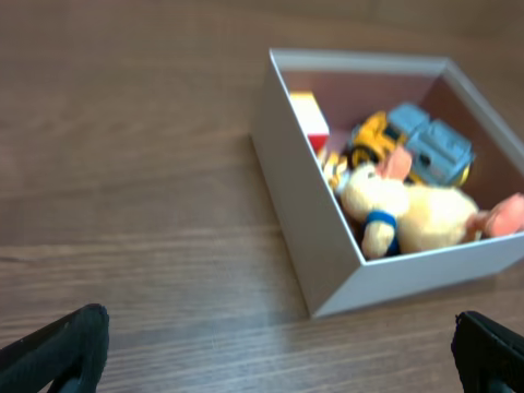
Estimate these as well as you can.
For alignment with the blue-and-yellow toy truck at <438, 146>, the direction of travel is right.
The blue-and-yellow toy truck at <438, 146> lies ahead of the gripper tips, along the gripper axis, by 0.218 metres.
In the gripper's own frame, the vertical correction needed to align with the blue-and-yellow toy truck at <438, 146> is 0.021 metres down.
